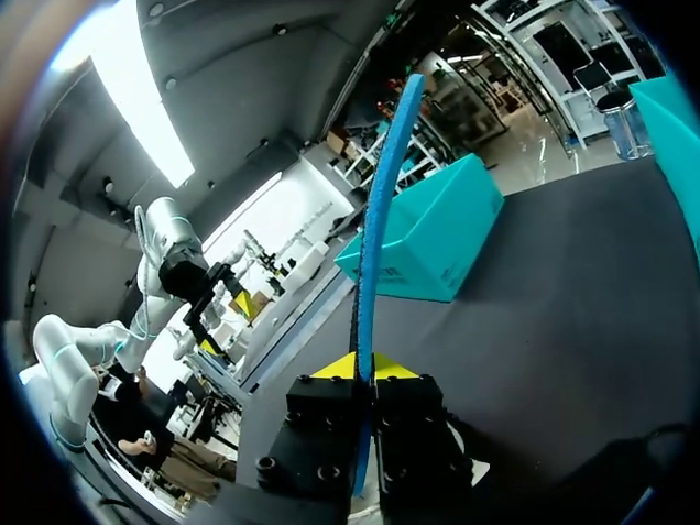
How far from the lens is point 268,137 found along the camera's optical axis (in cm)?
431.3

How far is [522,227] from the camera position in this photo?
330 millimetres

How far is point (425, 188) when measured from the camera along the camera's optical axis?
0.60m

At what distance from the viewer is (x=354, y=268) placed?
0.57m

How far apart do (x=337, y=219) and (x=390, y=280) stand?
4.47 m

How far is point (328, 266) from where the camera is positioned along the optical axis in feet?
5.32

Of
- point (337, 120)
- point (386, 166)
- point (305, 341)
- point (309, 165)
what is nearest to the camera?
point (386, 166)

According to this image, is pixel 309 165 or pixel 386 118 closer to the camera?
pixel 386 118

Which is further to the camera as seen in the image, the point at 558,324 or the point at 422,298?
the point at 422,298

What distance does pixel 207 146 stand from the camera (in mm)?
3033

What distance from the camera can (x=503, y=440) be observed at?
0.420 feet

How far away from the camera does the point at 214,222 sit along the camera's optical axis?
13.725ft

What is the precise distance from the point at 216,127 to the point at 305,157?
233.9 cm

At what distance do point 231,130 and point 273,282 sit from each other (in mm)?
2856

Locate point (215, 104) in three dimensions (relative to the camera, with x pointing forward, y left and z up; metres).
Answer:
(2.327, 1.992, 2.283)

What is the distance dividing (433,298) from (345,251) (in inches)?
13.51

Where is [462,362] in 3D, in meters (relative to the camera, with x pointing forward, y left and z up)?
(0.246, -0.140, -0.126)
